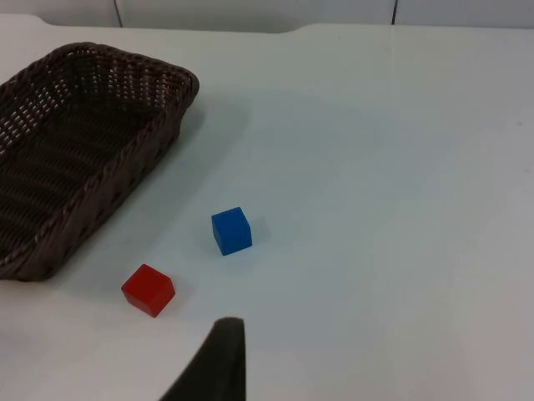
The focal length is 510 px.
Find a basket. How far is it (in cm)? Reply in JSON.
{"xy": [79, 141], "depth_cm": 56.0}
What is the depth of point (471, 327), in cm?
42.1
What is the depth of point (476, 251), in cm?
47.0
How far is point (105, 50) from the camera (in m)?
0.580
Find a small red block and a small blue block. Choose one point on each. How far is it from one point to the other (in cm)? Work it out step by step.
Small red block: pixel (148, 290), depth ≈ 42.2 cm
Small blue block: pixel (230, 231), depth ≈ 45.5 cm
Offset across the image ≈ 8.0 cm
Depth offset = 45.5 - 42.2 = 3.3 cm
Distance = sqrt(offset across the image^2 + depth offset^2) = sqrt(8.0^2 + 3.3^2) = 8.7 cm
